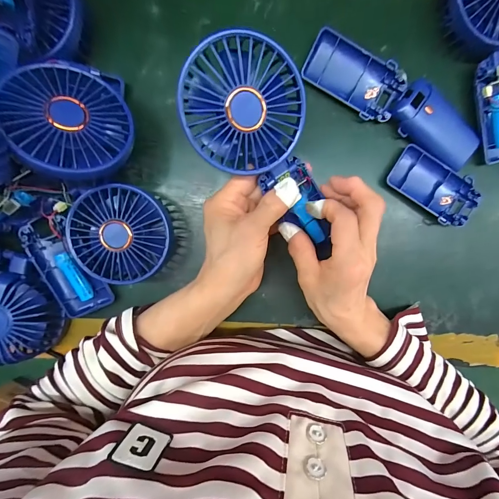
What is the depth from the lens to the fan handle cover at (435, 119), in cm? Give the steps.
Edge pixels: (400, 97), (471, 156)
Physical span across the line of sight ≈ 8.9 cm
Span in pixels = √((471 - 400)² + (156 - 97)²) = 92 px
Focal length ≈ 300 px
Depth = focal length × physical span / span in pixels = 300 × 8.9 / 92 = 29.0 cm
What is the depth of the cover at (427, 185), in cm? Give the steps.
Edge pixels: (396, 161), (472, 211)
Physical span across the line of sight ≈ 9.3 cm
Span in pixels = √((472 - 396)² + (211 - 161)²) = 91 px
Depth = focal length × physical span / span in pixels = 300 × 9.3 / 91 = 30.7 cm
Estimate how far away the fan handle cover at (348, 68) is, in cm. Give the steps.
Edge pixels: (310, 50), (401, 96)
Physical span across the line of sight ≈ 9.6 cm
Span in pixels = √((401 - 310)² + (96 - 50)²) = 102 px
Depth = focal length × physical span / span in pixels = 300 × 9.6 / 102 = 28.2 cm
